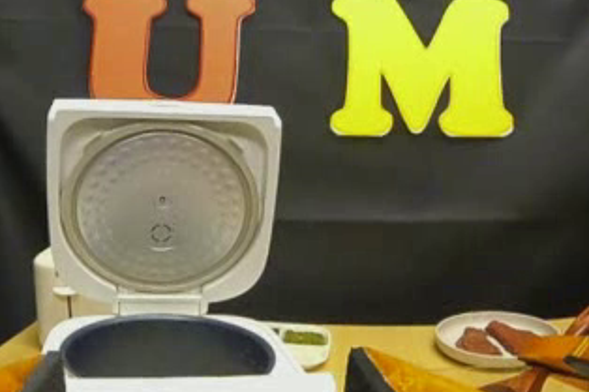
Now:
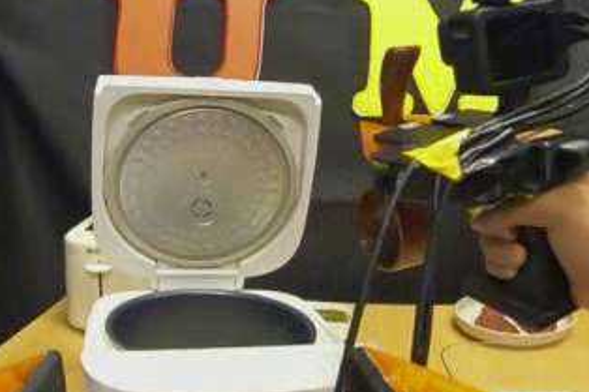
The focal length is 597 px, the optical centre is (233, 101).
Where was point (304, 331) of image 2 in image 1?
[265, 357]
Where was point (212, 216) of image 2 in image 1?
[173, 241]
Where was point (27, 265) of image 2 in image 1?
[4, 284]
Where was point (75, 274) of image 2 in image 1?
[44, 297]
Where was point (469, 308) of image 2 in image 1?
[451, 329]
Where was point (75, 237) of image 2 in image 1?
[43, 260]
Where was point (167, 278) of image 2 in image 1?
[129, 303]
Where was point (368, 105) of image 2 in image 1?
[346, 124]
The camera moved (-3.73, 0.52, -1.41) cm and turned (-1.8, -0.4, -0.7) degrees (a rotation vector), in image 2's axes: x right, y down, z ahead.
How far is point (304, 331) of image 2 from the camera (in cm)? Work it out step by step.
Same point in image 1: (265, 357)
Lens distortion: too large to triangulate
Depth by eye ≈ 52.7 cm
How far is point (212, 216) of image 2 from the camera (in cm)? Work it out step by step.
Same point in image 1: (173, 241)
Lens distortion: too large to triangulate
Depth by eye ≈ 60.8 cm
